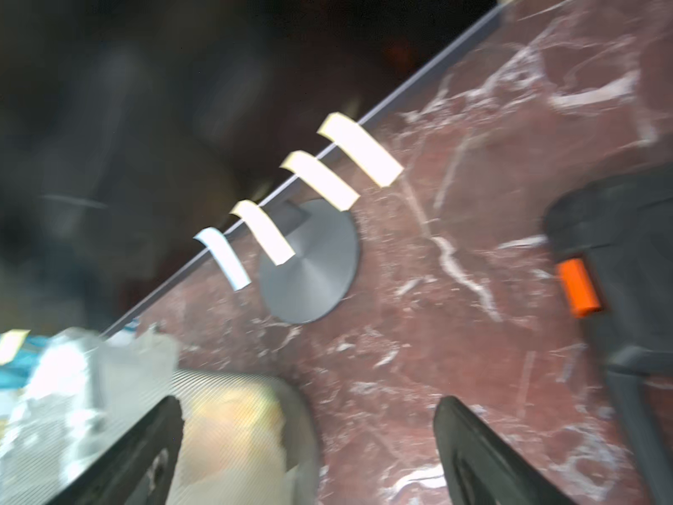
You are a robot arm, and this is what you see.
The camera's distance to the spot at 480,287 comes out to 13 inches.
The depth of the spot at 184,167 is 9 inches.
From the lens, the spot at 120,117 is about 7 inches away.
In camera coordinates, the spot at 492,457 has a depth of 3 inches.
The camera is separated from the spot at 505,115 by 15 inches.
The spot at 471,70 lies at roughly 17 inches from the camera.
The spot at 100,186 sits 8 inches from the camera.
